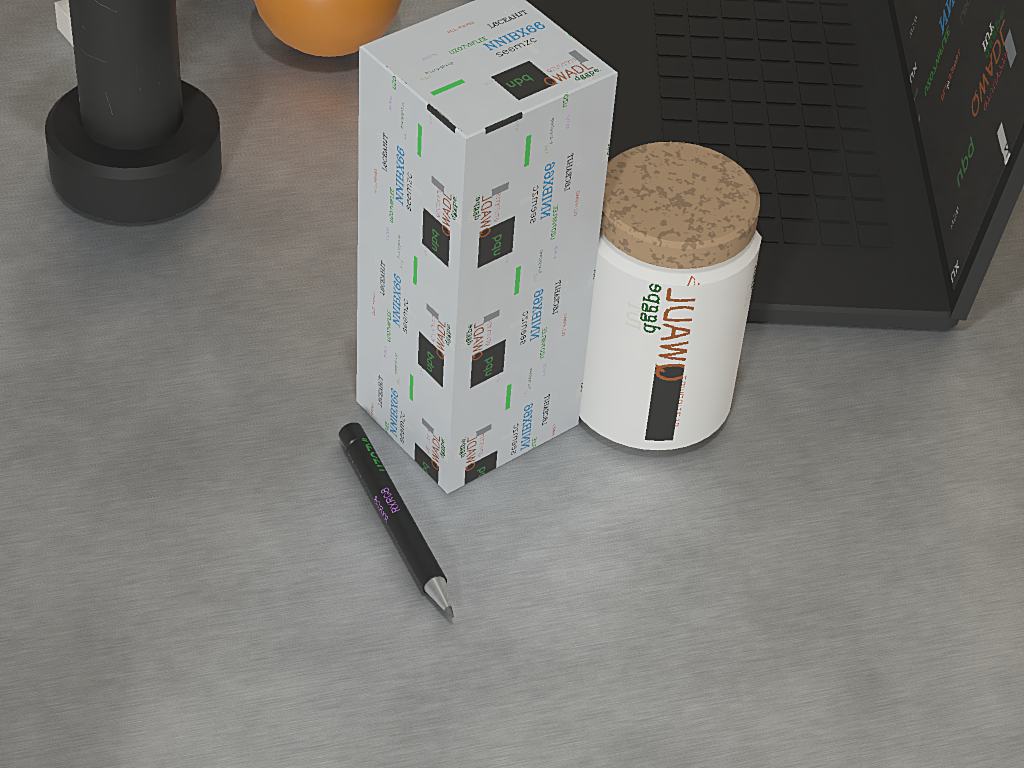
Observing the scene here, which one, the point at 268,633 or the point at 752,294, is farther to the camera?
the point at 752,294

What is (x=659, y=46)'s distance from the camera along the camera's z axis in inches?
46.64

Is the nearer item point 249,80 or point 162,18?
point 162,18

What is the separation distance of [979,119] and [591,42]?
0.797ft

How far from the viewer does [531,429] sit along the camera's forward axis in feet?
3.183

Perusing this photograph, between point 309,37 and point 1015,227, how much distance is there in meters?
0.383

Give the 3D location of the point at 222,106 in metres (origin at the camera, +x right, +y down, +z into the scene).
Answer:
(-0.154, -0.148, 1.146)

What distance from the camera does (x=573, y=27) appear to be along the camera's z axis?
1.194 meters

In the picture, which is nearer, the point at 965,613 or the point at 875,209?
the point at 965,613

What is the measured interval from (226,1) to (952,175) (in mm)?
421

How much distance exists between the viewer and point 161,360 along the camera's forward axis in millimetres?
1009

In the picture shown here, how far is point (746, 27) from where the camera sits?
1.202 meters

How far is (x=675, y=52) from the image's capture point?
118.1cm

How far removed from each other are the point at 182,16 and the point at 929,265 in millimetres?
438

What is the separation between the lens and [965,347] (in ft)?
3.431

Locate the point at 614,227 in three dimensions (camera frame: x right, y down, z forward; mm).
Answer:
(43, -66, 905)

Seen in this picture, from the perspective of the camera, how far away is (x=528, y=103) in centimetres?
83.3
